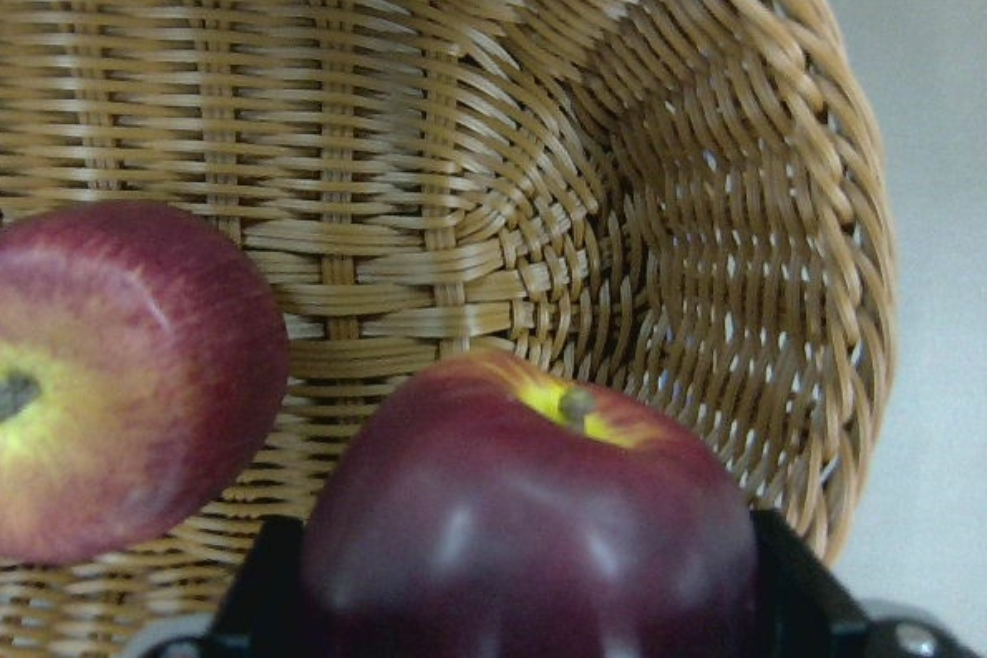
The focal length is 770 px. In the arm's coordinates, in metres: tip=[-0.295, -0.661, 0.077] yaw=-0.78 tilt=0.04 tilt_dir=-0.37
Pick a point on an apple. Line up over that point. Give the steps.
Apple: pixel (108, 338)
Going straight down, the gripper lands at: (516, 537)
Error right in the picture ~ -0.078 m
Error up in the picture ~ 0.046 m
Picture right, in the arm's axes = (cos(yaw), sin(yaw)) = (cos(-0.78), sin(-0.78)) = (0.711, -0.703)
Picture up, in the arm's axes = (-sin(yaw), cos(yaw)) = (0.703, 0.711)
Move = error right * picture right + error up * picture up = -0.078 * (0.711, -0.703) + 0.046 * (0.703, 0.711) = (-0.023, 0.088) m
New position = tip + move = (-0.295, -0.661) + (-0.023, 0.088) = (-0.318, -0.573) m
Distance to move = sqrt((-0.023)**2 + 0.088**2) = 0.091 m
Lined up before moving (within 0.02 m)? 0.091 >= 0.02, so no
